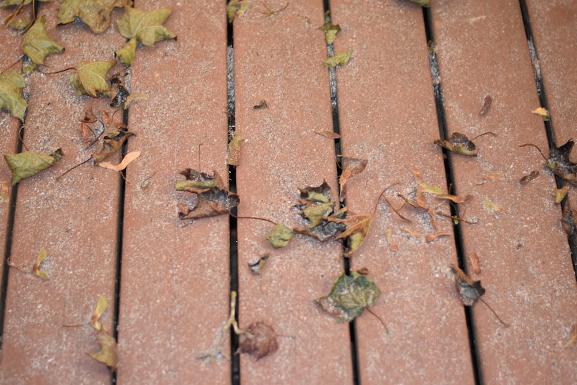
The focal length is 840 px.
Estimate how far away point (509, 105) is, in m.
1.17
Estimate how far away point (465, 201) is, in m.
1.11
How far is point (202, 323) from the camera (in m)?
1.05
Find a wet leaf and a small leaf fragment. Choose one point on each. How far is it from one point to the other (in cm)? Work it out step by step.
Wet leaf: pixel (205, 195), depth ≈ 110.5 cm
Small leaf fragment: pixel (349, 296), depth ≈ 105.9 cm
Difference in the image plane ≈ 22.6 cm
Depth difference = 110.5 − 105.9 = 4.6 cm
Total distance = √(difference in the image plane² + depth difference²) = √(22.6² + 4.6²) = 23.1 cm
